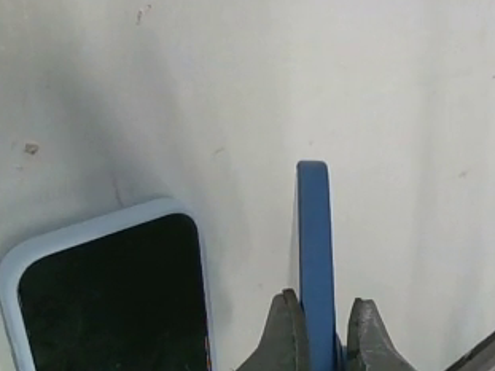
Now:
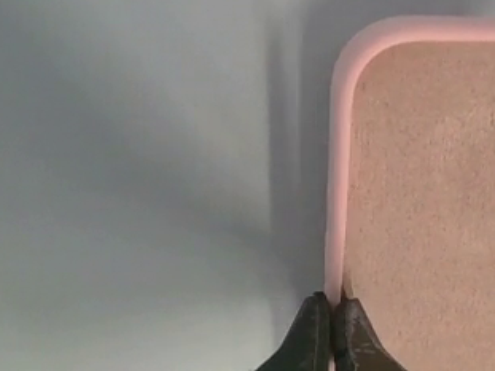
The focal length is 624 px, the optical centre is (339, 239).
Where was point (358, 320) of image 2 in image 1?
on the gripper
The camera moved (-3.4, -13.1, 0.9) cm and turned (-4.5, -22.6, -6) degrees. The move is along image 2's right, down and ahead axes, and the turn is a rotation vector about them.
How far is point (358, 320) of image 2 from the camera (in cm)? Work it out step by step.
Match in image 1: it moves with the camera, so can't triangulate
Depth: about 12.5 cm
